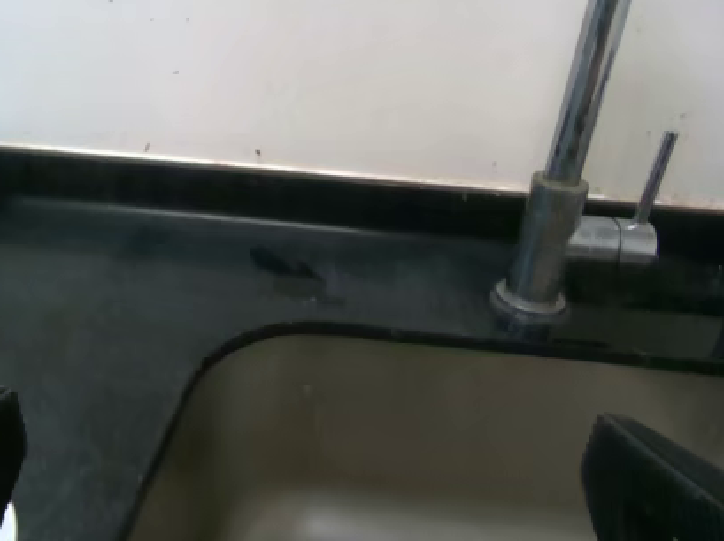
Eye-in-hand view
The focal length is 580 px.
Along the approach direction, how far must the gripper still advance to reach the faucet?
10.6 inches

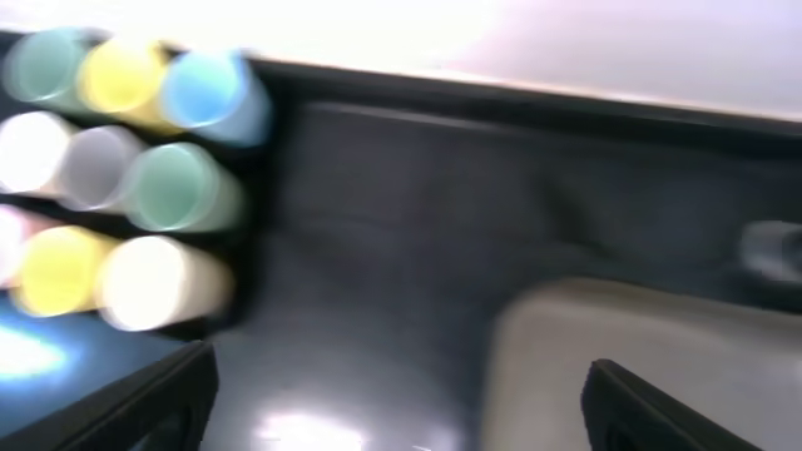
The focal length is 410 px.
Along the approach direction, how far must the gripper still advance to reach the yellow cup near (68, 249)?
8.8 inches

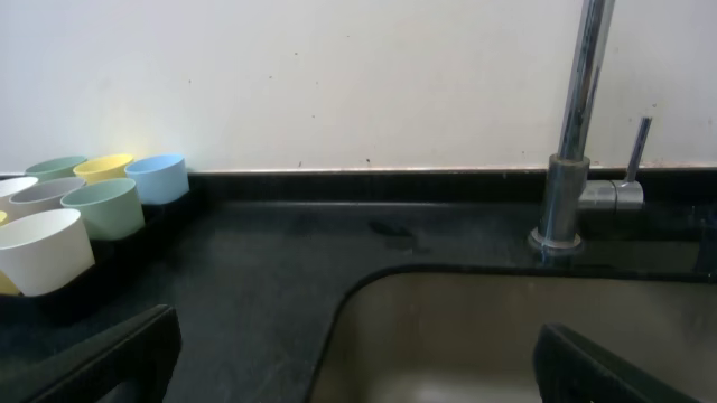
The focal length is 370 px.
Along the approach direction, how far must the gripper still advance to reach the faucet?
10.2 inches

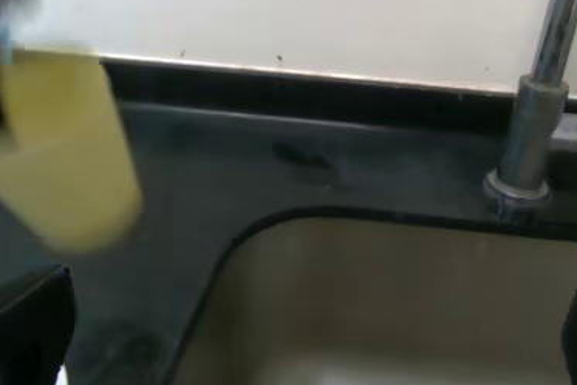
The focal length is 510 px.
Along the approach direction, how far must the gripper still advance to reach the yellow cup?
4.3 inches

